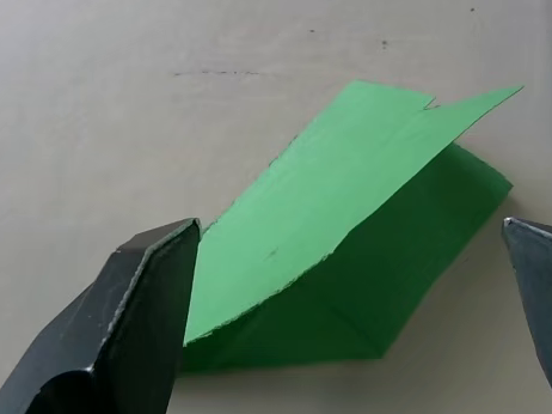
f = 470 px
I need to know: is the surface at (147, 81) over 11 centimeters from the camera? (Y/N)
Y
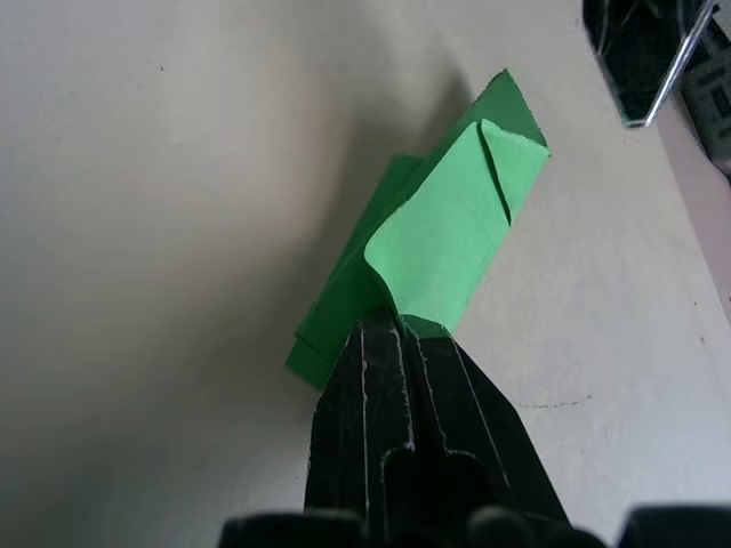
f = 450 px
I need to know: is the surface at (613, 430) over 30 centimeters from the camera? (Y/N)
N
